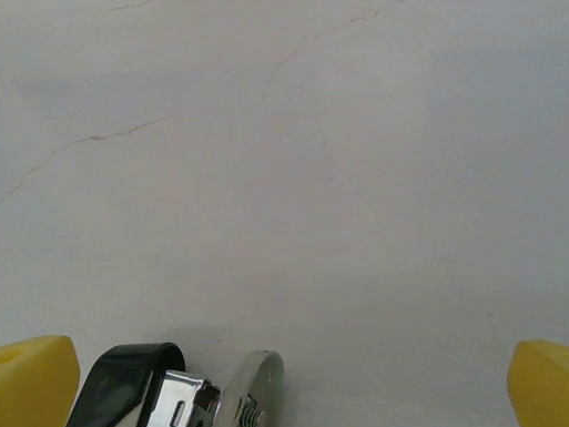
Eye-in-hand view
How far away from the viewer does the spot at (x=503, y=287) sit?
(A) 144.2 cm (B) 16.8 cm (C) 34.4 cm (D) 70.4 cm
B
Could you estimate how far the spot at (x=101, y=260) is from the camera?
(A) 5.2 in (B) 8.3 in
B
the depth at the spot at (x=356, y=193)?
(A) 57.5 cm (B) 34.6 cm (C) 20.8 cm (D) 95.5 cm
C
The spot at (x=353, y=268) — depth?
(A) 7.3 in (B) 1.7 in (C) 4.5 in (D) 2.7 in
A
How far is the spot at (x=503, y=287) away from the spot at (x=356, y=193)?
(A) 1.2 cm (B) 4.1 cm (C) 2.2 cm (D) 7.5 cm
D
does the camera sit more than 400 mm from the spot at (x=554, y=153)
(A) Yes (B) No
B
